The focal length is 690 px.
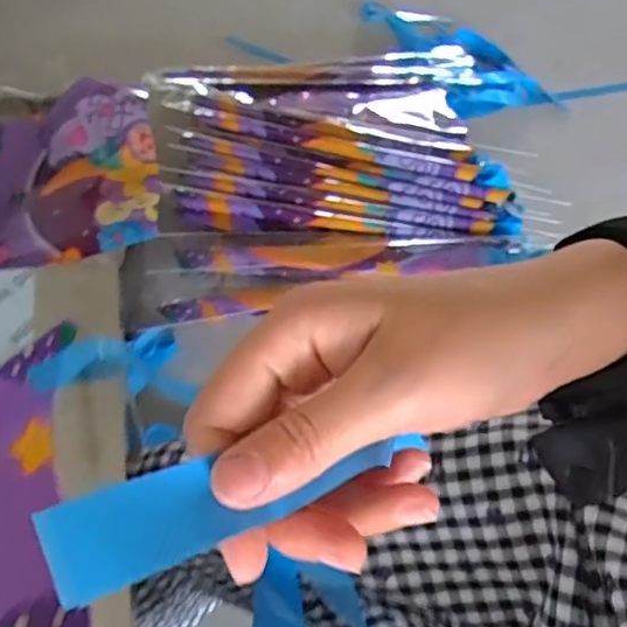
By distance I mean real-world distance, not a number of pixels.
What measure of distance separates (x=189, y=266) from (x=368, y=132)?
0.44 meters

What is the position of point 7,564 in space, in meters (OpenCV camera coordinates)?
(-0.191, 0.157, 0.432)

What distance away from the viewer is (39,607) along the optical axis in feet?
1.37

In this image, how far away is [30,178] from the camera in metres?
0.98

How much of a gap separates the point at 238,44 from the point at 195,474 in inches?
61.85

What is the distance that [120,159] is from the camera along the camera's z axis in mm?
1009

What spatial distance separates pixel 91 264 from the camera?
34.39 inches

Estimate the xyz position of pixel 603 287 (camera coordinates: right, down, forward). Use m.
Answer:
(0.094, -0.008, 0.224)

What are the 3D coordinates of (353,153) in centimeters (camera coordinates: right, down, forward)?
(6.8, -27.5, 117.0)

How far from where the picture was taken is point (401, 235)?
1.08 metres

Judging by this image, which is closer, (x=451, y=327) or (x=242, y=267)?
(x=451, y=327)

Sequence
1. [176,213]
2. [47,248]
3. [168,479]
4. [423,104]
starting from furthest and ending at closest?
[423,104], [176,213], [47,248], [168,479]

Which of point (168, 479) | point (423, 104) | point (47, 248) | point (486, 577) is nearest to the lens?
point (168, 479)

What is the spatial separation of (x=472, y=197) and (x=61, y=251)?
64.1 centimetres

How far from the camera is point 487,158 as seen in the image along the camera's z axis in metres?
1.16

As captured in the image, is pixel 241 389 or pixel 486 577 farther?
pixel 486 577

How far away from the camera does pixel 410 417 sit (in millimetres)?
191

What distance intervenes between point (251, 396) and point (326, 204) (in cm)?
92.8

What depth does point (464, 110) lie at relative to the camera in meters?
1.48

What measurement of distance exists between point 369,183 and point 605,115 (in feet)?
2.32

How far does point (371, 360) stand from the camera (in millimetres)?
190

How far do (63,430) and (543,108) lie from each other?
134.2 cm

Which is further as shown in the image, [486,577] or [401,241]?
[401,241]
